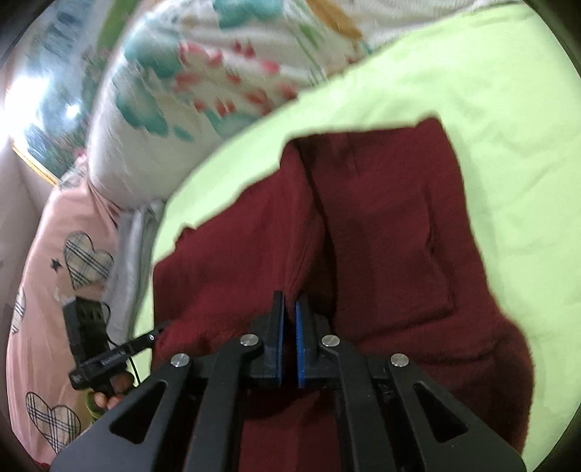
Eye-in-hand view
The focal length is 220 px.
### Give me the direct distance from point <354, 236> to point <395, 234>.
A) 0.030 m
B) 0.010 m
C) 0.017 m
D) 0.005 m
A)

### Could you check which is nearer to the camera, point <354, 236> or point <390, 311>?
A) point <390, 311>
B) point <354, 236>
A)

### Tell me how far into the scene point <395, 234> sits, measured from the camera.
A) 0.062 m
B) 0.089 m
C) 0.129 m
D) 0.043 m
C)

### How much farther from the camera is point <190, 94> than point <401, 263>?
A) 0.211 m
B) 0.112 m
A)

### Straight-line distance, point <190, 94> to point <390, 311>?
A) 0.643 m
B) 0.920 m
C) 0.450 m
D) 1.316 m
C)

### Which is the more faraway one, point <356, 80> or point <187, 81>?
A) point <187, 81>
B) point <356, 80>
A)

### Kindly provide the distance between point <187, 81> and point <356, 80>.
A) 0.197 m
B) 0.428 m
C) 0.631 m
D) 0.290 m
D)

